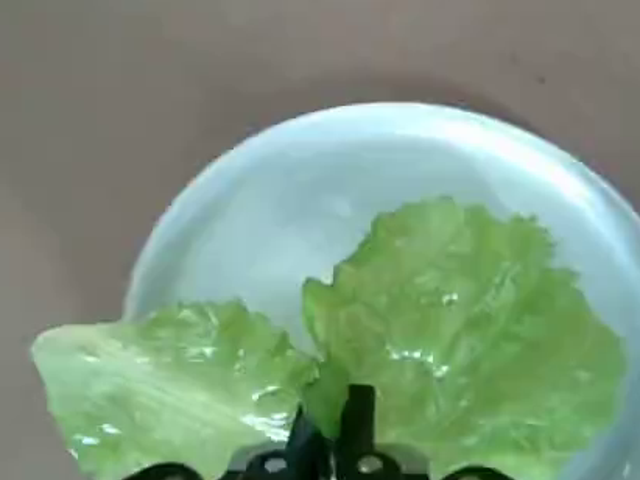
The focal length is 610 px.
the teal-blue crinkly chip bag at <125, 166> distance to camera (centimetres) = No teal-blue crinkly chip bag in this image
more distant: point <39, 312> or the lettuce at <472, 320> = point <39, 312>
